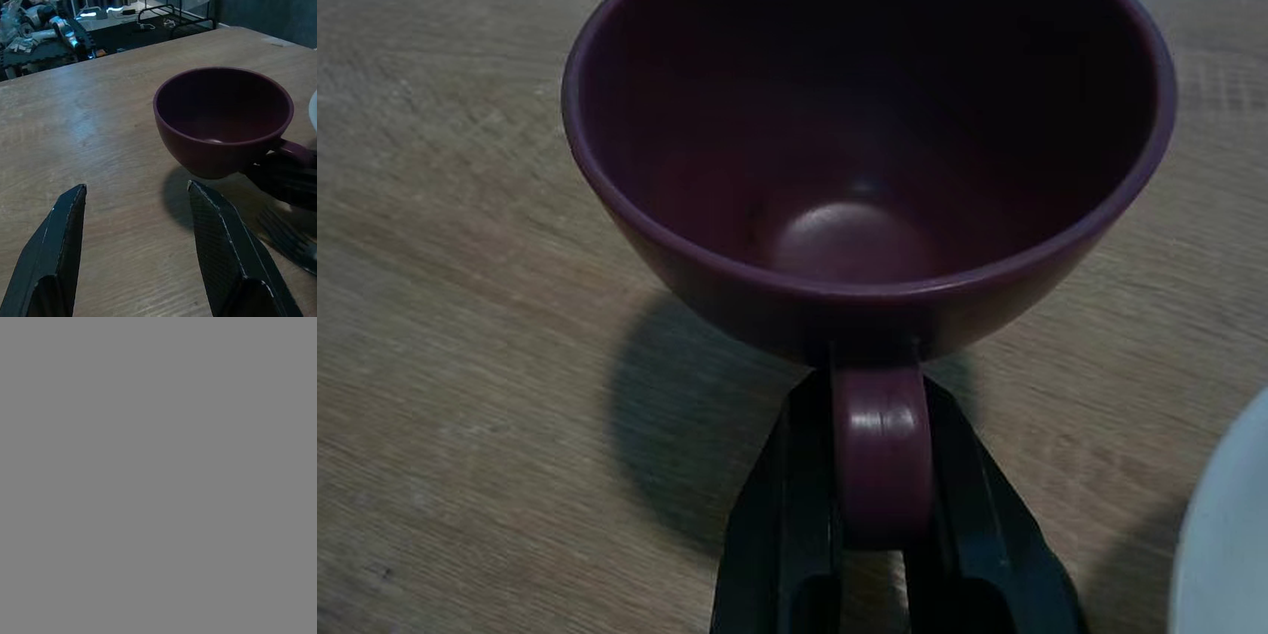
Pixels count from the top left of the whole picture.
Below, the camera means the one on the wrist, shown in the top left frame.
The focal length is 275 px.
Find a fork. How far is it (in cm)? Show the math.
Location: (289, 238)
Edge pixels: (285, 256), (301, 233)
Size in the image = √((301 - 285)² + (256 - 233)²) = 28 px
True size ≈ 1.9 cm
Depth = focal length · true size / size in the image = 275 · 1.9 / 28 = 18.7 cm
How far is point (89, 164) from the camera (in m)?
0.278
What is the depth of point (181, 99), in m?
0.240
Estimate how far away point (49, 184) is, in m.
0.263
